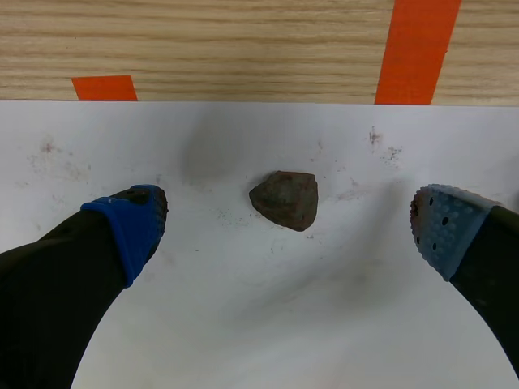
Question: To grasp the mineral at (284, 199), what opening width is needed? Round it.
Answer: 1 inch.

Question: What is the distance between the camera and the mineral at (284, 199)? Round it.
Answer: 4 inches.

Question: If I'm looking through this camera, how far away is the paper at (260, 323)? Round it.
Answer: 7 inches.

